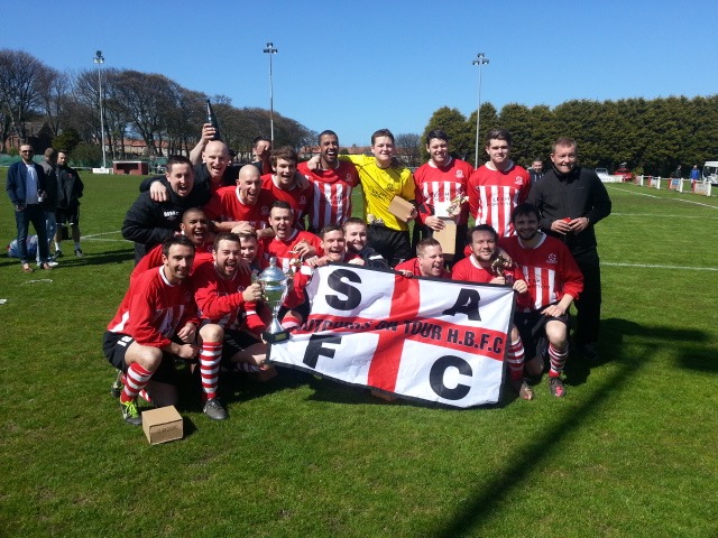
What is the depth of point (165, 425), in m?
3.787
